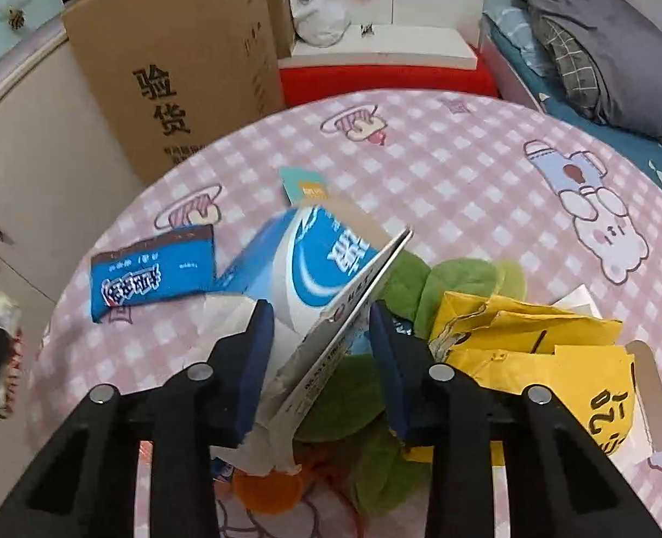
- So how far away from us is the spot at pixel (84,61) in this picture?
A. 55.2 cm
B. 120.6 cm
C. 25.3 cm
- A
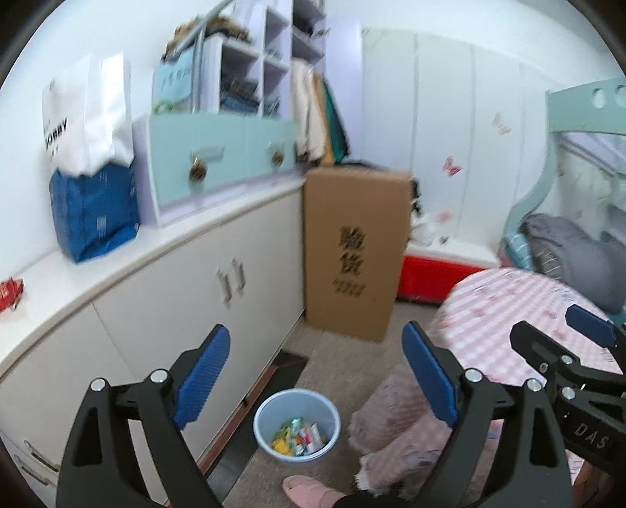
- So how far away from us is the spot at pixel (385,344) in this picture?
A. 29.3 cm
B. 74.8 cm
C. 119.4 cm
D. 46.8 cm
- C
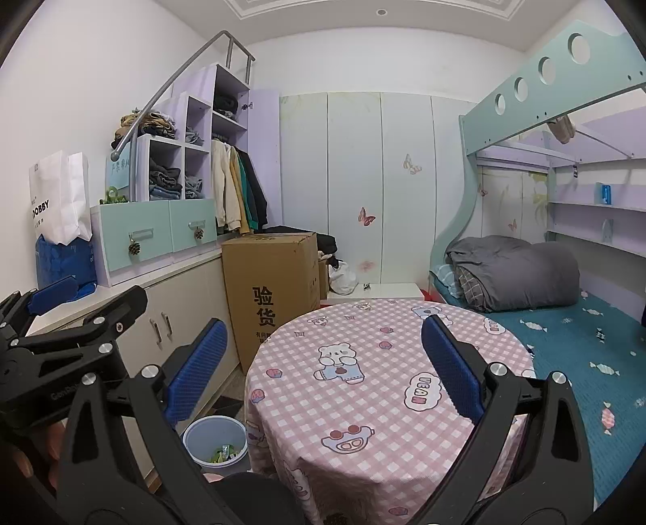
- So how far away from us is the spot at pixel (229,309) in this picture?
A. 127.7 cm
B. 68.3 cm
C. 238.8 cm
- A
